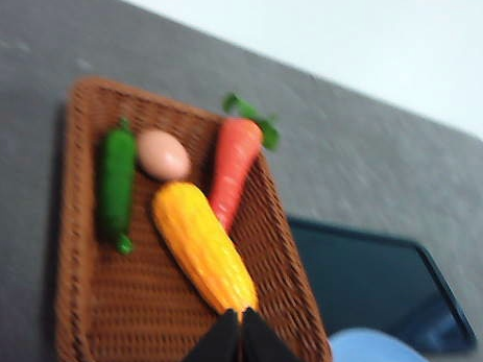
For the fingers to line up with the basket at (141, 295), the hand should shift 7.9 cm to the left.
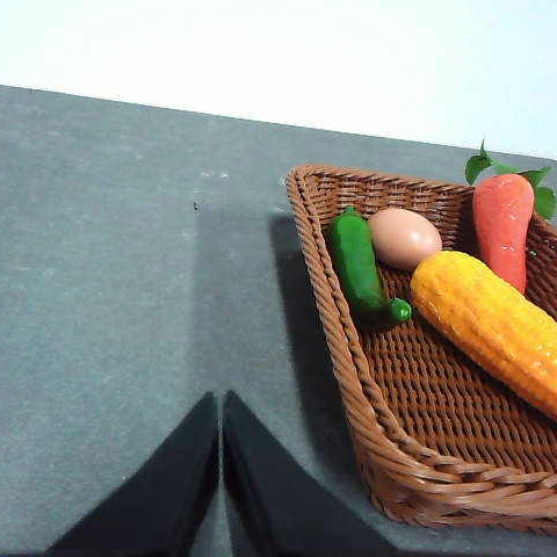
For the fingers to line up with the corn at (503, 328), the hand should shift 15.5 cm to the right.
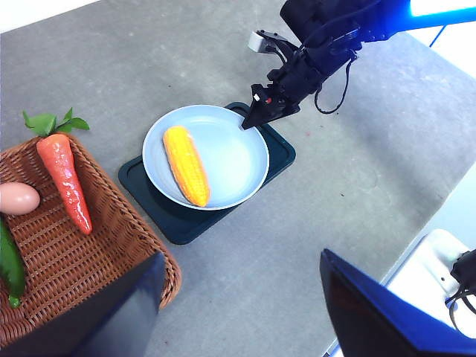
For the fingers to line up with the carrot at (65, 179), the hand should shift 23.8 cm to the left.
